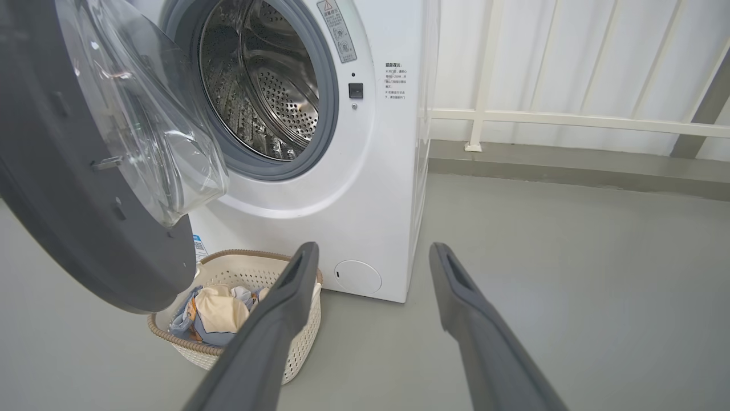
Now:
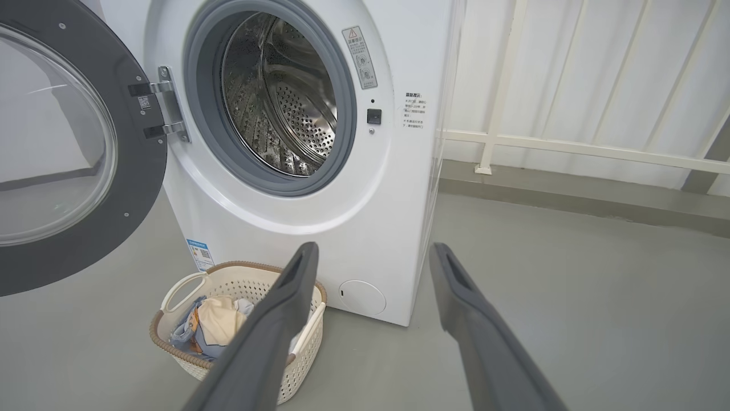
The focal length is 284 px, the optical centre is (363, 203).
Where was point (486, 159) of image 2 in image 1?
[476, 136]
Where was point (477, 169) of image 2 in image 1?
[467, 147]
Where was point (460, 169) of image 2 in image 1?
[449, 148]
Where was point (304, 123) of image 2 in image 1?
[289, 109]
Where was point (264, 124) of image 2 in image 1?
[249, 111]
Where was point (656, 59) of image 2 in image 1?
[640, 24]
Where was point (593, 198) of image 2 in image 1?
[583, 168]
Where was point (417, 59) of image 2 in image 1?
[394, 27]
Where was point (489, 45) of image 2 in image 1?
[473, 20]
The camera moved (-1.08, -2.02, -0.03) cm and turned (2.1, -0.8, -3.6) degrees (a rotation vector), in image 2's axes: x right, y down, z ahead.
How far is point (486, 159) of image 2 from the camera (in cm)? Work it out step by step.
Same point in image 1: (476, 136)
Lens distortion: small
Without the rotation = (476, 136) rotated by (-2.1, 0.8, 3.6) degrees = (483, 154)
Shift in y = 154 - 159 = -5 px, too small to triangulate
Depth by eye: about 114.7 cm
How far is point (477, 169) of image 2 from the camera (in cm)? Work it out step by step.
Same point in image 1: (467, 147)
Lens distortion: small
Without the rotation = (467, 147) rotated by (-2.1, 0.8, 3.6) degrees = (474, 164)
Shift in y = 164 - 169 = -5 px, too small to triangulate
Depth by eye: about 117.8 cm
